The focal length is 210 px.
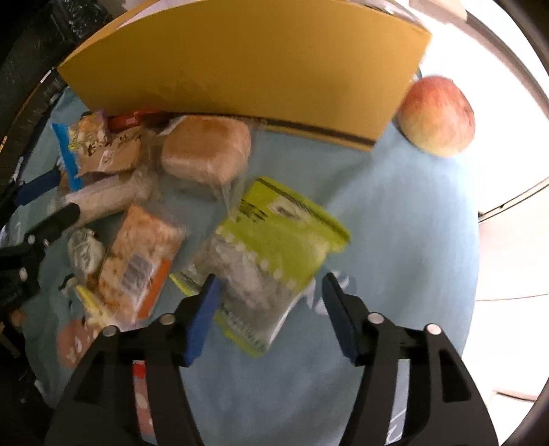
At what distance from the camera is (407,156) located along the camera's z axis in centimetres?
16.4

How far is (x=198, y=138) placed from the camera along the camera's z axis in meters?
0.133

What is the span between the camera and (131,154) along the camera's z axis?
127 millimetres

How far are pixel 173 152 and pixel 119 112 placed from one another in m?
0.122

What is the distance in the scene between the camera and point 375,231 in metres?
0.146

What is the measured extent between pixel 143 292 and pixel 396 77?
201 millimetres

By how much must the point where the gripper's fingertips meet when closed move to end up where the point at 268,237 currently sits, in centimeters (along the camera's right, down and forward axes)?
(-0.4, -2.9, -0.1)

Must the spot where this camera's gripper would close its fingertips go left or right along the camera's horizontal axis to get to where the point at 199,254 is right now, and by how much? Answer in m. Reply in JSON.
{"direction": "left", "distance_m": 0.050}

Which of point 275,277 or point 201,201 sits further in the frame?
point 201,201

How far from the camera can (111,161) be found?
0.401ft

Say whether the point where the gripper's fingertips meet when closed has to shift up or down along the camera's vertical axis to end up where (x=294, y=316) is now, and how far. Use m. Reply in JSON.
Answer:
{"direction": "down", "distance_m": 0.025}

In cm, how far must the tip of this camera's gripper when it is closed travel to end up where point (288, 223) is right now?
3.8

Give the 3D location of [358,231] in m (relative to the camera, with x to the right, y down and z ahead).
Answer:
(0.063, 0.005, 0.147)

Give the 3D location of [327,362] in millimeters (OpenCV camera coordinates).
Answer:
(38, 97, 121)

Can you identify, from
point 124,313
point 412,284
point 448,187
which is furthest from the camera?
point 448,187

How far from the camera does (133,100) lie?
14.0 centimetres

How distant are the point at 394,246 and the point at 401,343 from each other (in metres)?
0.096

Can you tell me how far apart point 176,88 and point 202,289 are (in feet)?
0.482

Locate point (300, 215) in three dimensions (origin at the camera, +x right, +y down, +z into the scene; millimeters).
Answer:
(18, -5, 134)

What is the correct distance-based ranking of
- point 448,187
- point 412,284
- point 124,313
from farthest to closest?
point 448,187, point 412,284, point 124,313

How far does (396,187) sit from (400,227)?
3.6cm

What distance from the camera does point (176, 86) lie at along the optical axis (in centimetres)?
12.4

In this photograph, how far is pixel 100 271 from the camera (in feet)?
0.371

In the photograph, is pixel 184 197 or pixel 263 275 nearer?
pixel 263 275

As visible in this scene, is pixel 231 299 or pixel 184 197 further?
pixel 184 197

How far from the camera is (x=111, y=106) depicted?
149 millimetres

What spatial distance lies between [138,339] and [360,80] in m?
0.169
